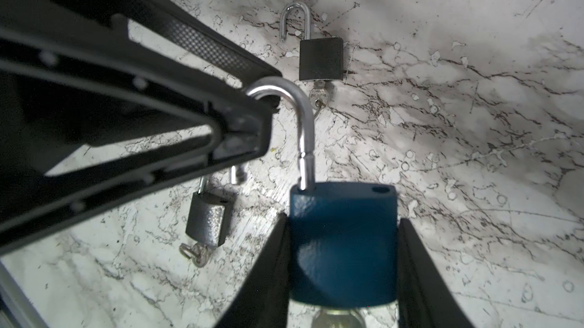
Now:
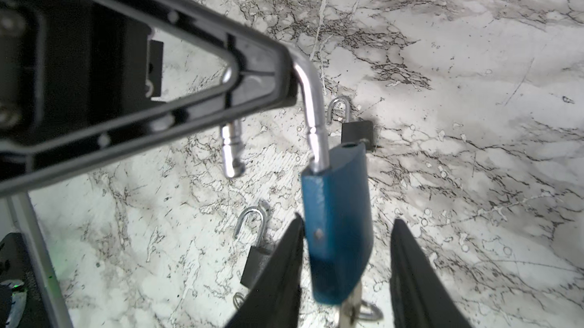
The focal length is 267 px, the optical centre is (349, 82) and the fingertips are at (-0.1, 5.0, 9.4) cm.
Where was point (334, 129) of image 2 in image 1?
[291, 47]
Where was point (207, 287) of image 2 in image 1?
[150, 233]
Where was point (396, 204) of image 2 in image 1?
[371, 144]
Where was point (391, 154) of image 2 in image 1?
[367, 82]
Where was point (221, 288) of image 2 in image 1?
[166, 234]
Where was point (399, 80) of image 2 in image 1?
out of view
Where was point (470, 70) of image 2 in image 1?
out of view
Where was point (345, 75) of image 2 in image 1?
out of view
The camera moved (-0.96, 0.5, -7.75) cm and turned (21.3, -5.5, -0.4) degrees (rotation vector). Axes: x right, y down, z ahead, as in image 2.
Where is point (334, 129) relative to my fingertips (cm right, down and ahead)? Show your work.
In image 1: (291, 47)
Lens distortion: small, but non-square pixels can throw off triangulation
Estimated depth: about 28.1 cm
Right of the camera: about -1.5 cm
Down from the camera: about 4.6 cm
From the fingertips = (right, down, depth) - fingertips = (-1.5, 4.6, 28.1) - (-0.1, 5.0, 9.4) = (-1.4, -0.4, 18.7) cm
Between the fingers? no
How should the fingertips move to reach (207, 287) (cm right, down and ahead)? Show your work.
In image 1: (150, 233)
Lens distortion: small
Without the rotation = (150, 233) rotated by (-21.3, 5.5, 0.4) degrees = (126, 384)
Parallax in y = 384 - 287 = 97 px
Pixels from centre = 384 - 82 = 302 px
Depth = (focal length * move down - pixels from centre * move ahead) / parallax = (267 * 0.5 - 302 * (-7.75)) / 97 = (133.5 - (-2340.5)) / 97 = 2474 / 97 = 25.5 cm
Right of the camera: about -13.5 cm
Down from the camera: about 18.4 cm
From the fingertips = (right, down, depth) - fingertips = (-13.5, 18.4, 25.5) - (-0.1, 5.0, 9.4) = (-13.4, 13.4, 16.1) cm
Between the fingers? no
